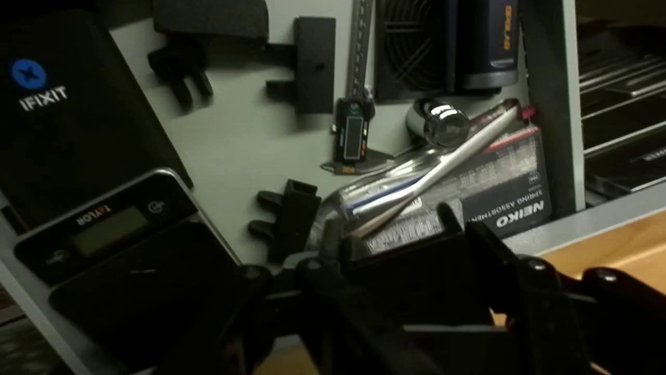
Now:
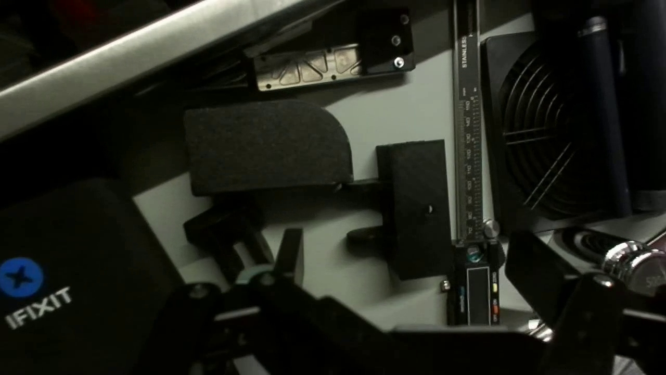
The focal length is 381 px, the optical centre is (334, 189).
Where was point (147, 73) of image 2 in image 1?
out of view
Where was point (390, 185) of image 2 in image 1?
[296, 46]
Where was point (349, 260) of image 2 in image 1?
[267, 102]
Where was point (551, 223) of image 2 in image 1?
[411, 93]
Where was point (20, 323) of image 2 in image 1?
[30, 107]
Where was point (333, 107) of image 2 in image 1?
out of view
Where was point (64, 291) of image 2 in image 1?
[61, 90]
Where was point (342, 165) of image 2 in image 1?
[261, 24]
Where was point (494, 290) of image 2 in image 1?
[364, 134]
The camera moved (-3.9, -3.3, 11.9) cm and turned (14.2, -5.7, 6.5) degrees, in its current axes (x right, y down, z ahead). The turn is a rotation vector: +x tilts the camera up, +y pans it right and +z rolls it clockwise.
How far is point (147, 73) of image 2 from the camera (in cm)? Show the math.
Same point in image 1: out of view, so can't triangulate
Estimated depth: about 15.9 cm
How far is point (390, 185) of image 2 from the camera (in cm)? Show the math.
Same point in image 1: (296, 46)
Lens distortion: small
Corrected for the turn = (296, 46) rotated by (-14.2, 5.7, -6.5) degrees = (325, 150)
Disparity in x = 325 - 390 = -65 px
Pixels from centre = 325 - 334 = -9 px
Depth = (focal length * move right - pixels from centre * move ahead) / disparity = (381 * (-3.9) - (-9) * 11.9) / (-65) = (-1485.9 - (-107.1)) / (-65) = -1378.8 / (-65) = 21.2 cm
